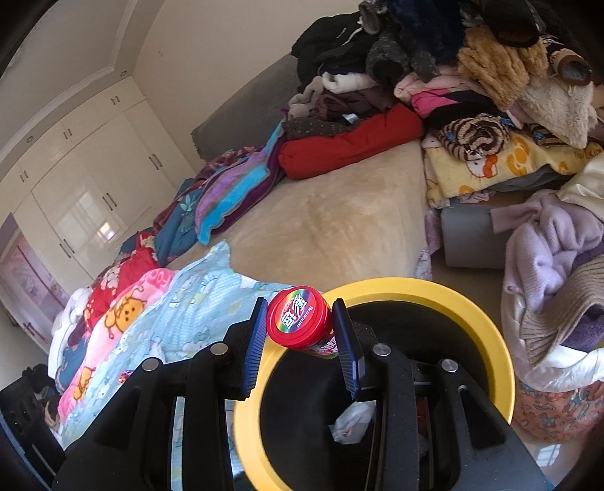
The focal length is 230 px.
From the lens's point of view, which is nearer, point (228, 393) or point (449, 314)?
point (228, 393)

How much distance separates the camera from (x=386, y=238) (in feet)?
1.53

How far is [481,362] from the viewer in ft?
0.48

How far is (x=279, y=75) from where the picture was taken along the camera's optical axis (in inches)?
47.39

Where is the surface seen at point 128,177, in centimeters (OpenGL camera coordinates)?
(-215.6, 88.9, -222.8)

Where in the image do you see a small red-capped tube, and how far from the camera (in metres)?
(298, 321), 0.112 metres

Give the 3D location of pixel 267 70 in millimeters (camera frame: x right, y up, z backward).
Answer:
(-234, 1266, -1281)

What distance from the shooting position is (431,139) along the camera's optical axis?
0.58m

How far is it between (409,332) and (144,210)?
309.7cm

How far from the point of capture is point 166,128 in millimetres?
2498

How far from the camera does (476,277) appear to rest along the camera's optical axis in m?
0.57

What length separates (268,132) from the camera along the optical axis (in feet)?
5.01

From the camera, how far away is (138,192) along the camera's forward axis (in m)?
2.35

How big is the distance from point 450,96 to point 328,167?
45.7 centimetres

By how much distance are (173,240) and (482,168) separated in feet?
3.88

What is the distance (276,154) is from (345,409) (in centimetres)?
85.0

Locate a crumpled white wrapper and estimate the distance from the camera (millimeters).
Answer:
(351, 421), 301 millimeters

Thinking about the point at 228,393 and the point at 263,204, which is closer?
the point at 228,393

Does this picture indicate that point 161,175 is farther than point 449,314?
Yes
